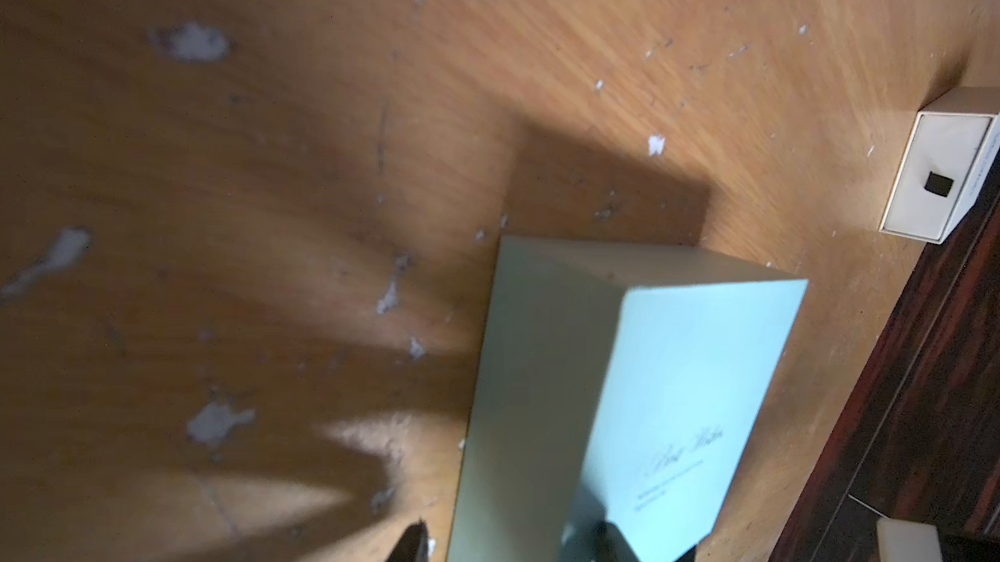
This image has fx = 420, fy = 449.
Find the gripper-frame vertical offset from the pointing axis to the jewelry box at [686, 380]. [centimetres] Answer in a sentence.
The gripper's vertical error to the jewelry box at [686, 380], expressed in its own frame, is 3.2 centimetres up.
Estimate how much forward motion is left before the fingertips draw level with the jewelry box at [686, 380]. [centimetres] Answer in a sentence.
In the pointing direction, the distance still to close between the jaws and the jewelry box at [686, 380] is 1.3 centimetres.
